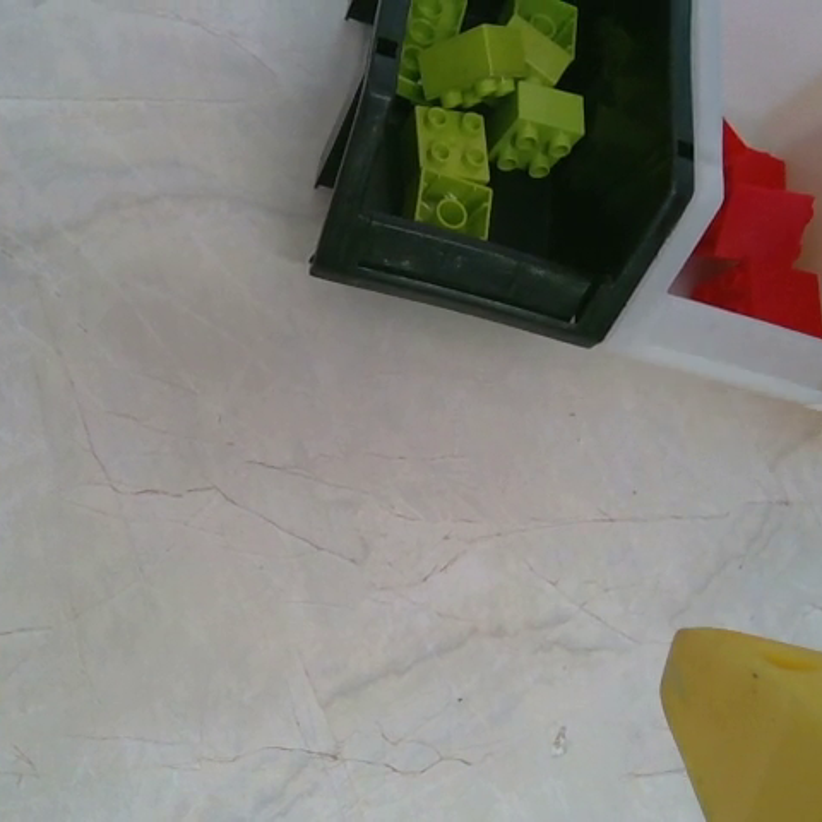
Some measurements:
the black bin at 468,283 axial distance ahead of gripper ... 17.8 centimeters
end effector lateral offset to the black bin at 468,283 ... 5.5 centimeters right
